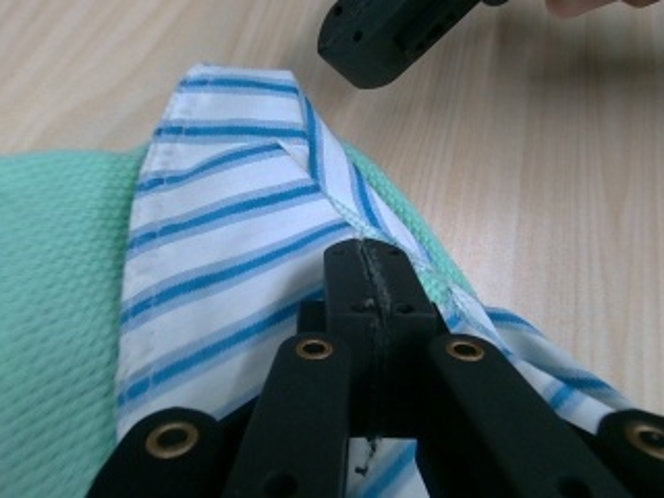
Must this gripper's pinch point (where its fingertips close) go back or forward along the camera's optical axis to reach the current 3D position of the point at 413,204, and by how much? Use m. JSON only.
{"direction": "forward", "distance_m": 0.044}

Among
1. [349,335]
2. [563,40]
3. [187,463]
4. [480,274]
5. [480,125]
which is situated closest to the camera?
[187,463]

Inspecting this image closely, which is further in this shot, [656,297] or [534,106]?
[534,106]

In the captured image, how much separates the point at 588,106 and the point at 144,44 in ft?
0.61

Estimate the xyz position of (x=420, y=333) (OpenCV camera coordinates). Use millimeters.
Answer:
(15, 14, 75)

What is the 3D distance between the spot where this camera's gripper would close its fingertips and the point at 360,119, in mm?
79

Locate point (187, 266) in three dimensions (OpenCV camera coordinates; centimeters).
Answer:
(-2.9, 0.4, 9.0)

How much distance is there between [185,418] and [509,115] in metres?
0.18

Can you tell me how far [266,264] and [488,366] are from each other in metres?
0.05

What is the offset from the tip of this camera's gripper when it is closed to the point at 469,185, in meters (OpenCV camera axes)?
(0.044, -0.031, 0.053)

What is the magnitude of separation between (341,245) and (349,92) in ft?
0.32

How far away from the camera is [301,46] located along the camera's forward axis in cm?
17.9

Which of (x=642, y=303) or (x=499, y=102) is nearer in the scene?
(x=642, y=303)

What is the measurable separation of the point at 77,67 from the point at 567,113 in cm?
19.3

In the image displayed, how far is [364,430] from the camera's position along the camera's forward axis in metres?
0.08

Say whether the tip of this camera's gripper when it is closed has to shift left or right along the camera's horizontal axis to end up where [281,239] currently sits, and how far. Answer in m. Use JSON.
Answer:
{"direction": "left", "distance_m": 0.018}

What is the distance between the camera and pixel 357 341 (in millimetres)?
76

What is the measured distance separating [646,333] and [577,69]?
123mm

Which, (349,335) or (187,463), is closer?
(187,463)

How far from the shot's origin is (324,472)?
0.05 m

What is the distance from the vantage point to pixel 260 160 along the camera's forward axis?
0.11 metres

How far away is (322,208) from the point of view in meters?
0.10

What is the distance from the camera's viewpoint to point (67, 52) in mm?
155

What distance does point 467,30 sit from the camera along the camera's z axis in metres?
0.20

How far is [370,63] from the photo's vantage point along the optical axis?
0.411ft

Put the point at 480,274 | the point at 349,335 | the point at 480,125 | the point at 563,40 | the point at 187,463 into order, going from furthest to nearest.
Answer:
the point at 563,40, the point at 480,125, the point at 480,274, the point at 349,335, the point at 187,463

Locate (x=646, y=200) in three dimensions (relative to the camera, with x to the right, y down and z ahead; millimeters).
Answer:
(125, -19, 182)
